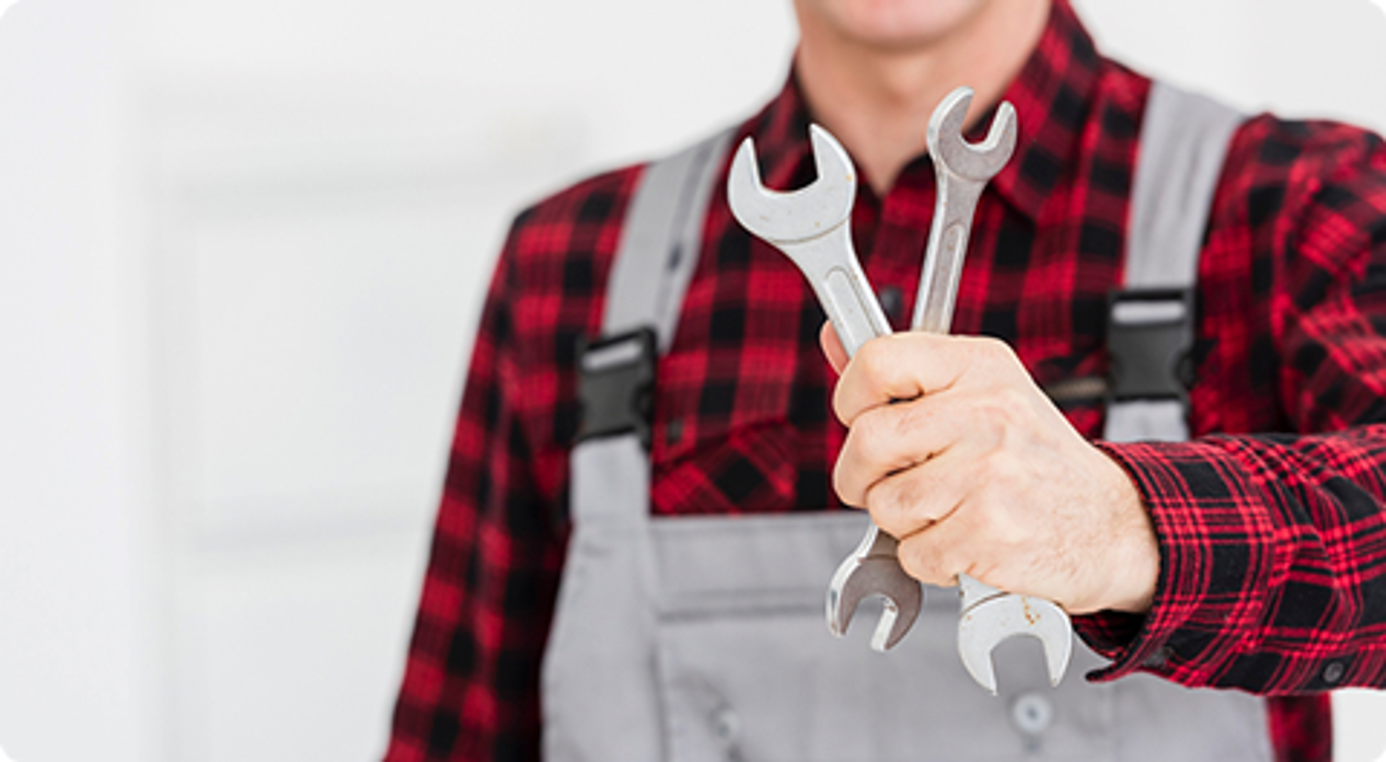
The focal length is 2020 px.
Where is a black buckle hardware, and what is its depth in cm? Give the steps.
Location: (616, 385)
Edge pixels: (607, 434), (628, 333)
Span in the image = √((628 - 607)² + (434 - 333)²) = 103 px
Actual span ≈ 5.5 cm
Depth = focal length · actual span / span in the image = 2020 · 5.5 / 103 = 107.9 cm
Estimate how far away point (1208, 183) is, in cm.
95.7
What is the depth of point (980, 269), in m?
1.020
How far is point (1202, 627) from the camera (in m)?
0.770
